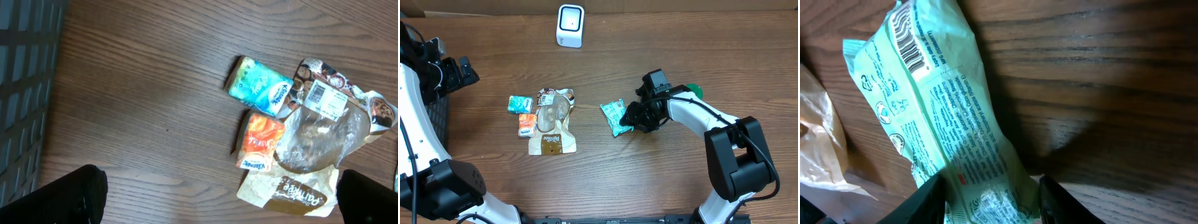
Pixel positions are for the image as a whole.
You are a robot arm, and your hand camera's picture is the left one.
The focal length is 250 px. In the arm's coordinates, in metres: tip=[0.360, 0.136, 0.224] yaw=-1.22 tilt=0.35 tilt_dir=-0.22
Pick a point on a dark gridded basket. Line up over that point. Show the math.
Dark gridded basket: pixel (16, 71)
Where the gripper would land: (185, 90)
Gap right in the picture ~ -0.130 m
Gap up in the picture ~ 0.035 m
Picture right, in the arm's axes = (cos(yaw), sin(yaw)) = (cos(-1.22), sin(-1.22)) = (0.344, -0.939)
Picture up, in the arm's axes = (-sin(yaw), cos(yaw)) = (0.939, 0.344)
Move = gap right * picture right + gap up * picture up = -0.130 * (0.344, -0.939) + 0.035 * (0.939, 0.344) = (-0.012, 0.134) m
Target = tip + move = (0.360, 0.136) + (-0.012, 0.134) = (0.348, 0.270) m
Length of the move = sqrt((-0.012)**2 + 0.134**2) = 0.135 m
Lined up to begin with (within 0.02 m)? 0.135 >= 0.02, so no
